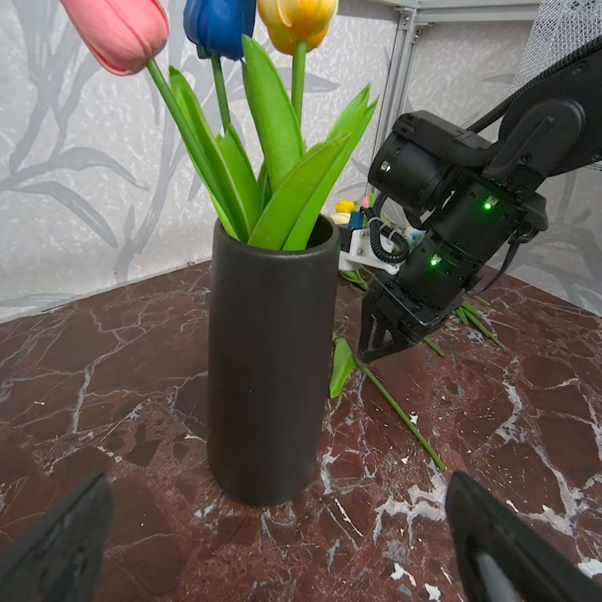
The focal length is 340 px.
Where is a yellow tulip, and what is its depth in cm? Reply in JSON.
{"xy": [296, 23], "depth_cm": 14.4}
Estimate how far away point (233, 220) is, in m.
0.183
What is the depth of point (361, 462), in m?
0.315
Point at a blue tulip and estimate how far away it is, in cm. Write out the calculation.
Pixel: (217, 25)
Edges: (184, 30), (253, 30)
Span in the image = 253 − 184 = 69 px
Physical span ≈ 3.3 cm
Distance from the camera = focal length × physical span ÷ span in the image = 340 × 3.3 ÷ 69 = 16.3 cm
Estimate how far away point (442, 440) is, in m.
0.338
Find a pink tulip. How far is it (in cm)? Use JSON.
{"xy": [121, 31], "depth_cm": 13.5}
